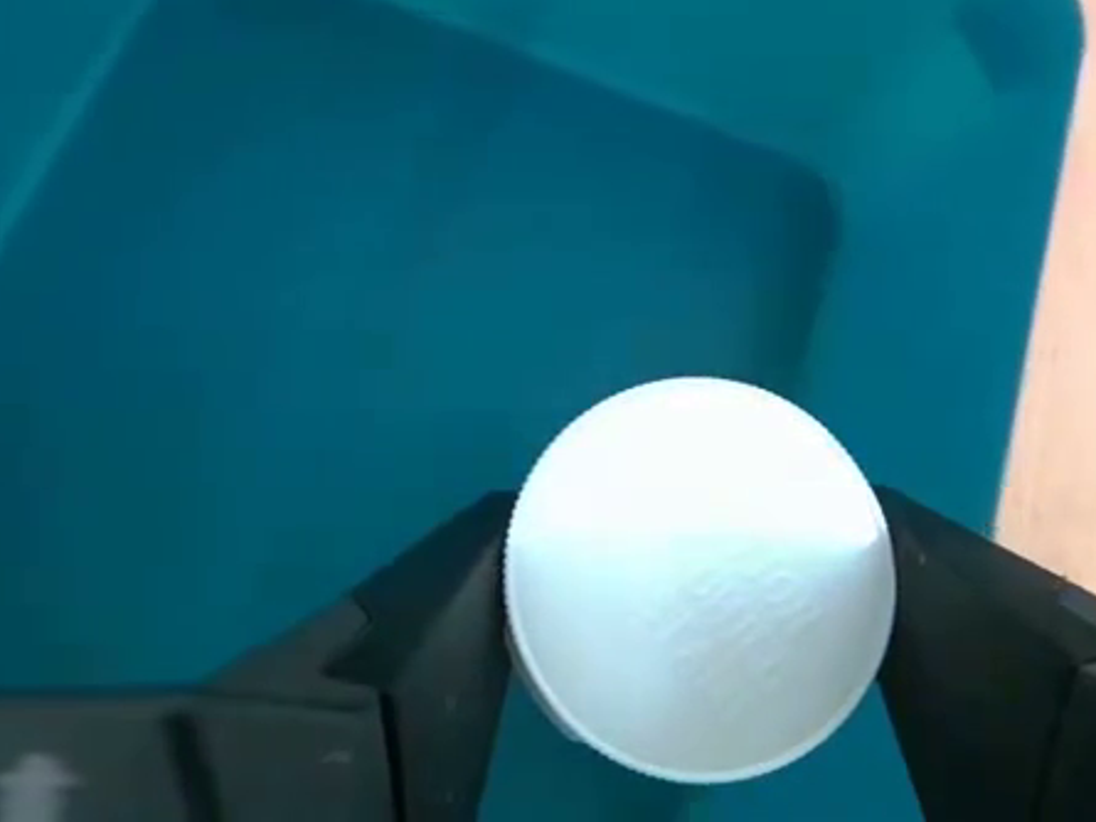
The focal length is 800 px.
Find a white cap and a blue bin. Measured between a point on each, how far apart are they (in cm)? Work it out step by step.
White cap: at (703, 584), depth ≈ 8.8 cm
Blue bin: at (282, 205), depth ≈ 17.5 cm
Difference in the image plane ≈ 10.2 cm
Depth difference = 17.5 − 8.8 = 8.7 cm
Total distance = √(difference in the image plane² + depth difference²) = √(10.2² + 8.7²) = 13.4 cm
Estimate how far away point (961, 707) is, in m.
0.076
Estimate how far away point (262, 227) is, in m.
0.173
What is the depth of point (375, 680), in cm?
5.8
